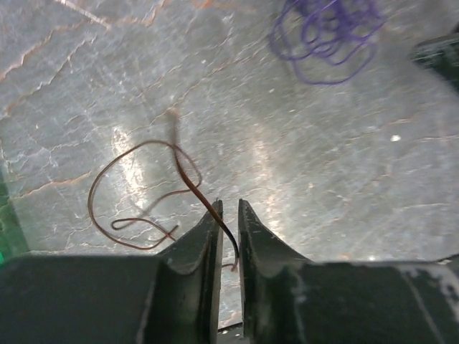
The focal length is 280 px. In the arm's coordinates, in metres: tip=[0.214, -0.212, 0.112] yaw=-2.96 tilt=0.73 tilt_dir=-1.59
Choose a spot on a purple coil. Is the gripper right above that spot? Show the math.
Purple coil: at (338, 28)
Spot straight below the gripper: (210, 177)
Gap right in the image ≈ 0.115 m
Gap up in the image ≈ 0.130 m
Image right, in the arm's axes = (cos(yaw), sin(yaw)) = (cos(-2.96), sin(-2.96)) = (-0.984, -0.181)
Image up, in the arm's axes = (-sin(yaw), cos(yaw)) = (0.181, -0.984)
Move = gap right * image right + gap up * image up = 0.115 * (-0.984, -0.181) + 0.130 * (0.181, -0.984) = (-0.090, -0.149) m
New position = tip + move = (0.214, -0.212) + (-0.090, -0.149) = (0.124, -0.361) m
Length of the move = sqrt((-0.090)^2 + (-0.149)^2) = 0.174 m
Lined up (within 0.02 m)? 0.174 >= 0.02, so no
